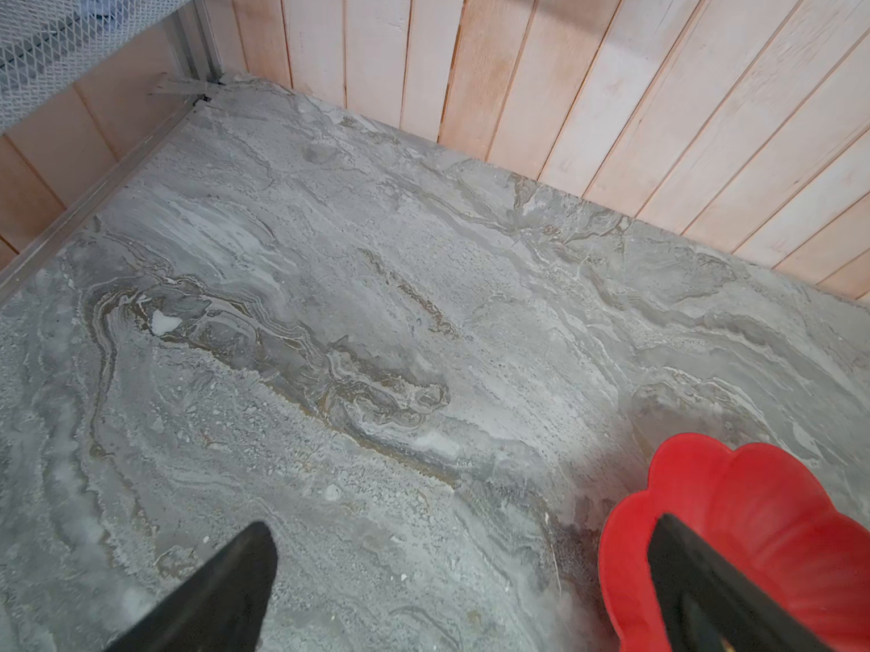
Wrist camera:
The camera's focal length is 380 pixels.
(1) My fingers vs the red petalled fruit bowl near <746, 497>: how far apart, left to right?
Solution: right by 9.3 in
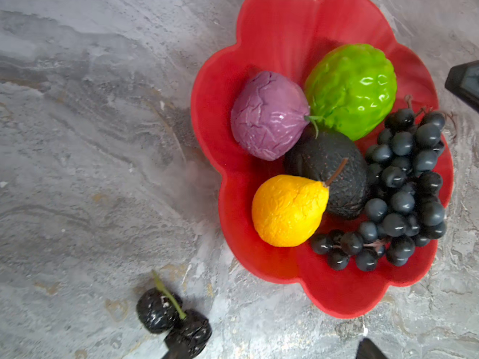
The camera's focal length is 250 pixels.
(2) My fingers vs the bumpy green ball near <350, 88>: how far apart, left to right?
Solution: right by 2.5 in
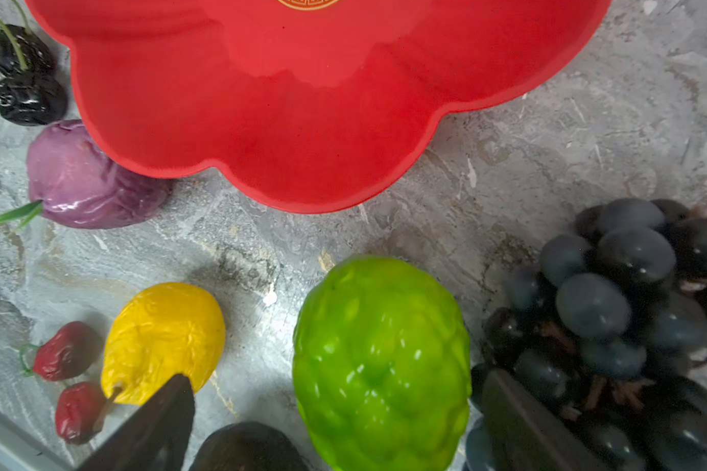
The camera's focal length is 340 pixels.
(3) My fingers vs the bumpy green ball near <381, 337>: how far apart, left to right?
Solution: right by 0.6 in
